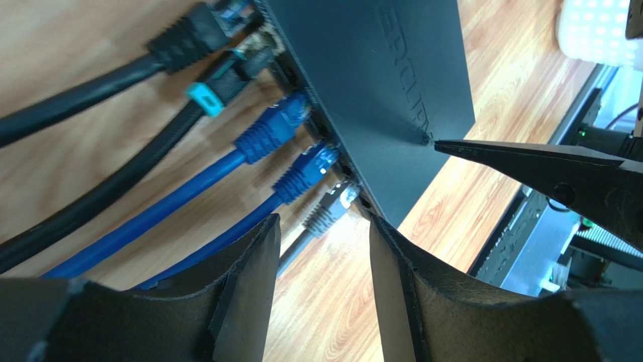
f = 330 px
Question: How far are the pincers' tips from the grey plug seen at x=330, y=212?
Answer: 1.9 cm.

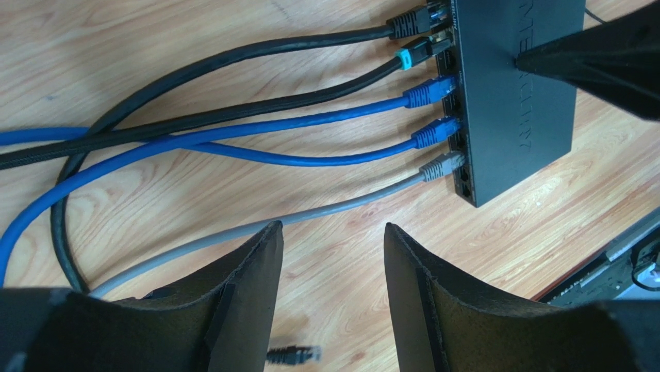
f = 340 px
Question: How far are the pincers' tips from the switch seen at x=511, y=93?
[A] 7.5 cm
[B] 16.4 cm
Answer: B

